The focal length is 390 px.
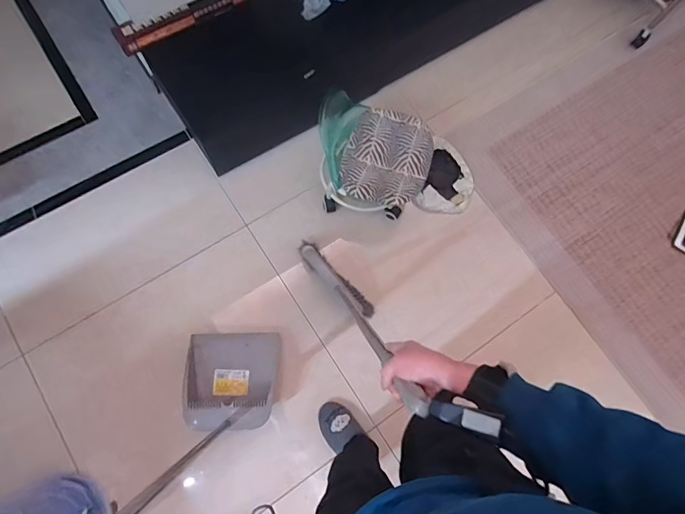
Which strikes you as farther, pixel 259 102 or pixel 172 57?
pixel 259 102

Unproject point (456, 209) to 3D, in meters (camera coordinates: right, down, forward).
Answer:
(0.439, -0.183, 1.522)

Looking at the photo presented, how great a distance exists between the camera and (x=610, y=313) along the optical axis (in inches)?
59.21

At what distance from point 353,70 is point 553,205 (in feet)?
3.201

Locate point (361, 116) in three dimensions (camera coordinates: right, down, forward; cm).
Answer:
(6.7, -48.4, 136.0)

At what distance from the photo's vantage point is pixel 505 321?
4.764 ft

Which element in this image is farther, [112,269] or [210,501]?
[112,269]

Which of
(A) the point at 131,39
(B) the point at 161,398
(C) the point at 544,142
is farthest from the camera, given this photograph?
(C) the point at 544,142

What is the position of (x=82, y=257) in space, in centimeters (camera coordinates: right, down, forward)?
(-99.2, 0.1, 150.2)

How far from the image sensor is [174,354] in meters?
1.493

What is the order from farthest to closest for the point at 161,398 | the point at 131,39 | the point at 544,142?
the point at 544,142, the point at 161,398, the point at 131,39

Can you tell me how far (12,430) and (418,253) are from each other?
1.514m

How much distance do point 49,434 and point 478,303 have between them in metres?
1.540

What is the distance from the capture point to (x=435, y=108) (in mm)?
1697

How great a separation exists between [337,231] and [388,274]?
0.257m

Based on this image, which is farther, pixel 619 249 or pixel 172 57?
pixel 619 249

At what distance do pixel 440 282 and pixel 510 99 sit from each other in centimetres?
88.8

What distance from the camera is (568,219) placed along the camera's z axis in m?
1.574

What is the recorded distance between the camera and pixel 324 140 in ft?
4.030

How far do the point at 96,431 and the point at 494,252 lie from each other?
155.7 centimetres

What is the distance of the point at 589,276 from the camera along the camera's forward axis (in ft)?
5.012

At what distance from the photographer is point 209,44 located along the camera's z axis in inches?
55.50

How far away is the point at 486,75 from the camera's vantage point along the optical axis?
1.721m
